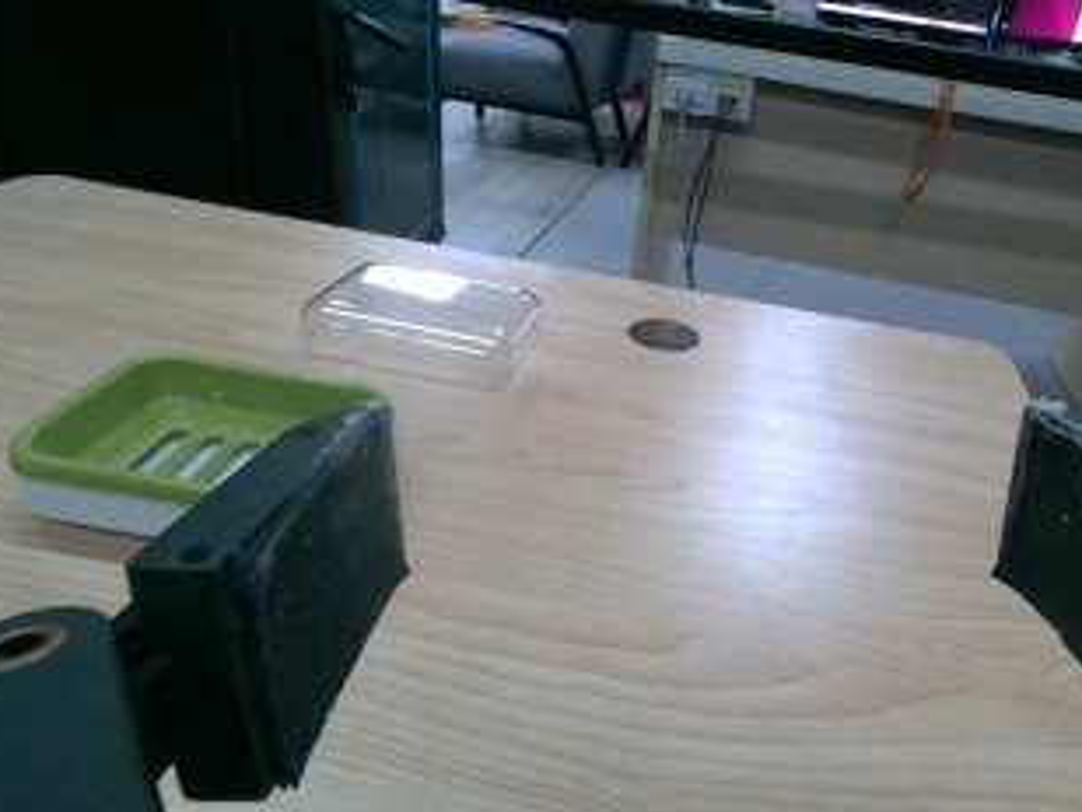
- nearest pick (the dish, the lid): dish
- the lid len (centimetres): 13
